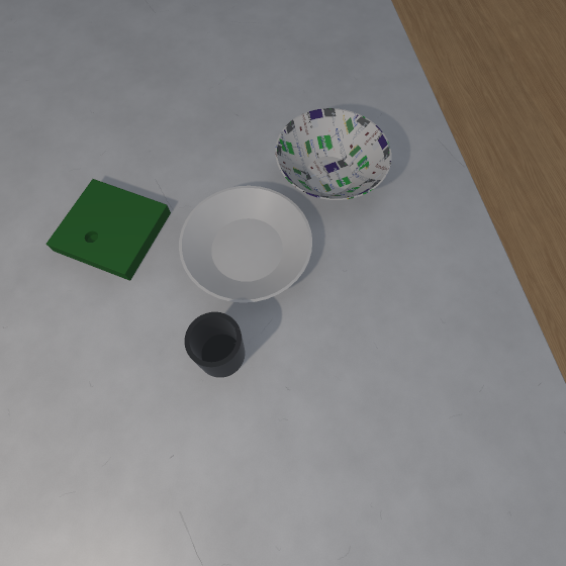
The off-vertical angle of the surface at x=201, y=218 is 53 deg.
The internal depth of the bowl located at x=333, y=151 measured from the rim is 4.0 centimeters.
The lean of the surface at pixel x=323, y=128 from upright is 41 deg.
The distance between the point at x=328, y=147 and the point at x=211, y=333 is 26.9 centimeters.
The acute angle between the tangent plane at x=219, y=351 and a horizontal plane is 0 deg.
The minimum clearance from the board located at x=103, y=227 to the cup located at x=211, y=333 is 10.6 centimeters.
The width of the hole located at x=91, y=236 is 1.4 centimeters.
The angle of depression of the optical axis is 67 deg.
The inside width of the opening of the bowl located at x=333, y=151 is 12.6 centimeters.
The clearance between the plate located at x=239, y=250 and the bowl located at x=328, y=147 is 1.6 centimeters.
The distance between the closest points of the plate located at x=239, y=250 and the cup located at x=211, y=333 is 2.4 centimeters.
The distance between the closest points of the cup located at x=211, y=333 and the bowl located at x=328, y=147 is 15.9 centimeters.
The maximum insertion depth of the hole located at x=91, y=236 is 0.7 centimeters.
